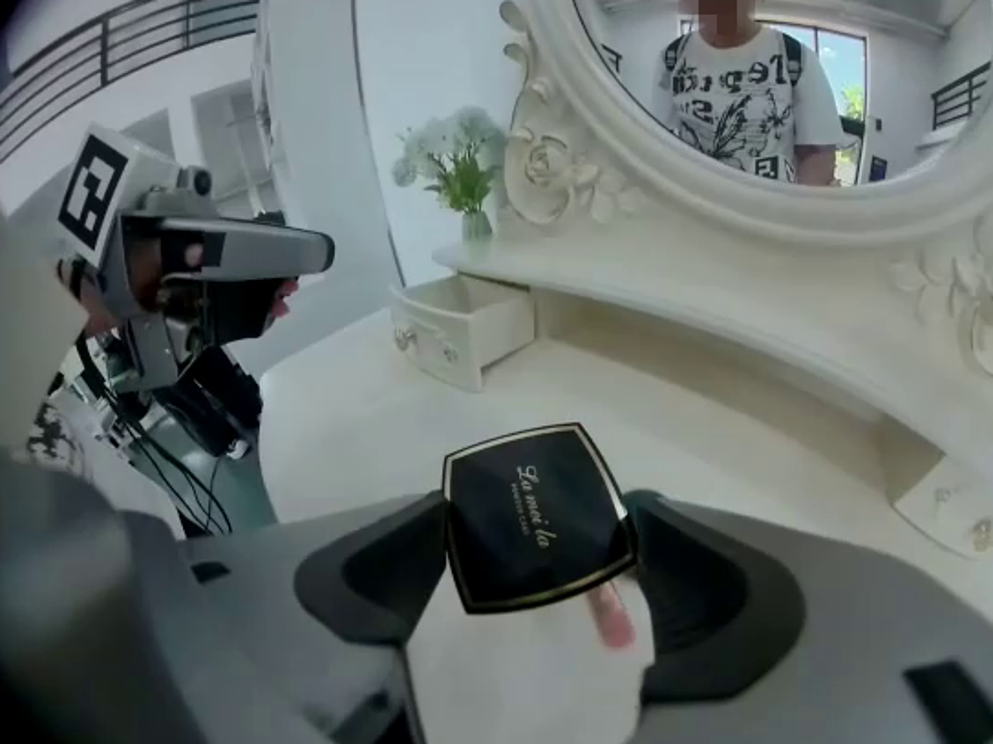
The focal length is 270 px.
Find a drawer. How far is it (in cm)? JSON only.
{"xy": [458, 324], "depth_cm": 23.0}
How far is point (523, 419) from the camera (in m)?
0.23
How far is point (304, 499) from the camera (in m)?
0.17
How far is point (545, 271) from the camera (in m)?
0.26
